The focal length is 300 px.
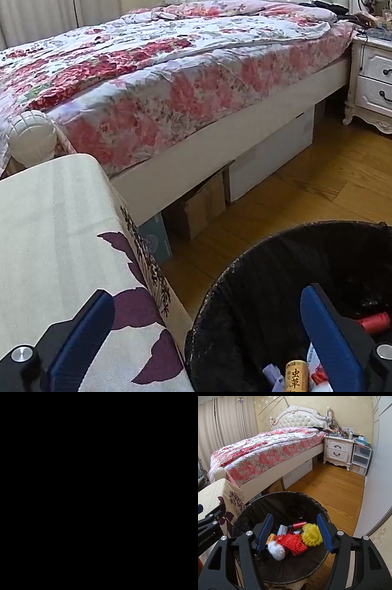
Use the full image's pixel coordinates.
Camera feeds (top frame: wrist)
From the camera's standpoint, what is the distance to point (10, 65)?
48.96 inches

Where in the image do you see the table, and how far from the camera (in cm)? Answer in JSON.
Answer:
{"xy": [6, 238], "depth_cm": 22.0}

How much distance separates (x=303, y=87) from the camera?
115.0cm

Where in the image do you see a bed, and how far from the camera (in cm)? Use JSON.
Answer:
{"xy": [153, 80], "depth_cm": 64.2}

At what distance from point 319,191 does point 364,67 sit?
806 millimetres

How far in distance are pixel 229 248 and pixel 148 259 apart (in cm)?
68.8

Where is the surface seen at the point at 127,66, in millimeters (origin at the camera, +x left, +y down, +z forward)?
(158, -300, 638)

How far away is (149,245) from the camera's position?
89.7 centimetres

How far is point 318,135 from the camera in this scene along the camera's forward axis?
154.7 centimetres

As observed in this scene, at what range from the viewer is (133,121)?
641 mm

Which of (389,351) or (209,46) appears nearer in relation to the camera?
(389,351)

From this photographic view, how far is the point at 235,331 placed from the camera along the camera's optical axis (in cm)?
24.2

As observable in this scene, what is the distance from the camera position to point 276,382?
250 mm

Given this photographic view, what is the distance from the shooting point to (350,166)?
1306 mm

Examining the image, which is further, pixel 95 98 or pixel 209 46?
pixel 209 46

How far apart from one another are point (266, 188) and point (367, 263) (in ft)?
3.19

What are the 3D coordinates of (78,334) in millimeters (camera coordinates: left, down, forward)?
(36, 42, 80)

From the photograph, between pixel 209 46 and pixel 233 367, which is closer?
pixel 233 367

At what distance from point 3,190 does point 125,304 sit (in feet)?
0.70
